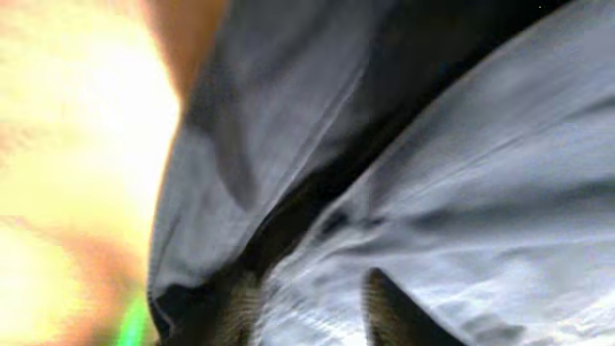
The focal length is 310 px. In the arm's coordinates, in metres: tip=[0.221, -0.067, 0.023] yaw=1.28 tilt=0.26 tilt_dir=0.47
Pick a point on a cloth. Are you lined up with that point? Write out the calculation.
Cloth: pixel (457, 179)
Spot straight below the gripper: (290, 200)
Gap right in the picture: about 0.074 m
Gap up in the picture: about 0.001 m
Picture right, in the arm's axes = (cos(yaw), sin(yaw)) = (cos(1.28), sin(1.28)) = (0.287, 0.958)
Picture up, in the arm's axes = (-sin(yaw), cos(yaw)) = (-0.958, 0.287)
Move = gap right * picture right + gap up * picture up = 0.074 * (0.287, 0.958) + 0.001 * (-0.958, 0.287) = (0.020, 0.071) m
Target = tip + move = (0.221, -0.067) + (0.020, 0.071) = (0.241, 0.004) m
Distance to move = sqrt(0.020^2 + 0.071^2) = 0.074 m
Lined up (within 0.02 m)? 0.074 >= 0.02, so no
